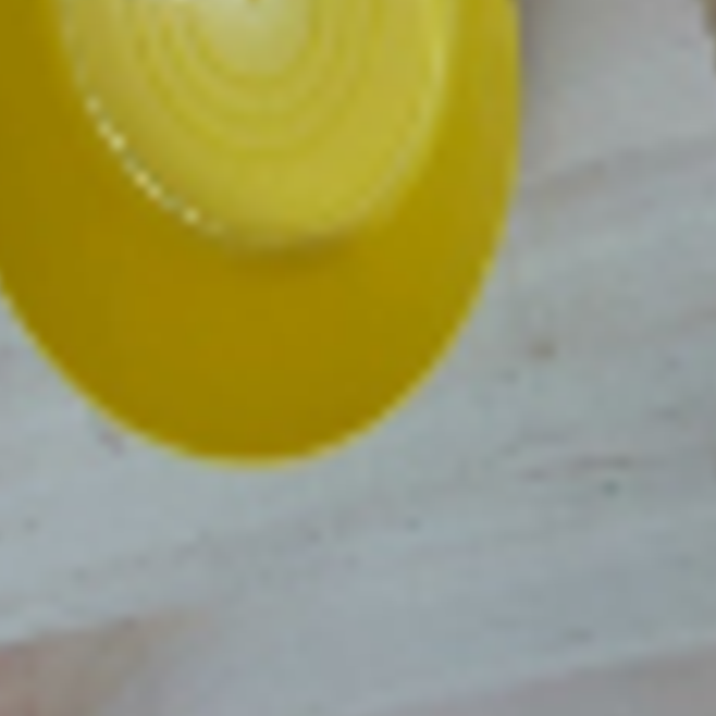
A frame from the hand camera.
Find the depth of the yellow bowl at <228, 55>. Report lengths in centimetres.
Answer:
33.8
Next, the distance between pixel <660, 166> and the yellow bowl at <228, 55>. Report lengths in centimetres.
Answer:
9.9
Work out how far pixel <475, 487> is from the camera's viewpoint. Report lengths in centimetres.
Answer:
37.9
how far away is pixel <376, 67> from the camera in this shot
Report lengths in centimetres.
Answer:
33.5
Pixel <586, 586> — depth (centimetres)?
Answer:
38.9
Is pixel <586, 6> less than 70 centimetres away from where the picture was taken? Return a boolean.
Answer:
true
